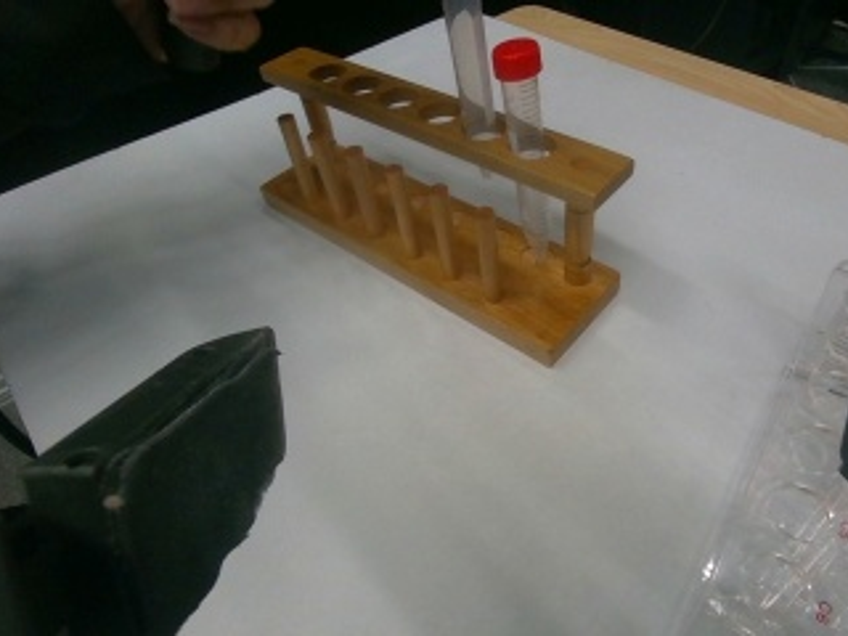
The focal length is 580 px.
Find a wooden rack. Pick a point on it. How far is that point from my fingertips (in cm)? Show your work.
Where the fingertips would meet: at (547, 350), depth ~ 11.2 cm
Wooden rack: at (353, 215), depth ~ 35.9 cm
Forward = object depth - fingertip depth = 35.9 - 11.2 = 24.7 cm
Right of the fingertips ~ -10.1 cm
Down from the fingertips ~ -7.0 cm
Total distance = sqrt(forward**2 + right**2 + down**2) = sqrt(24.7**2 + (-10.1)**2 + (-7.0)**2) = 27.6 cm
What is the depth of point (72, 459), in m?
0.05
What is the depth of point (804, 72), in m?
1.74
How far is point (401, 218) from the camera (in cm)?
30.8
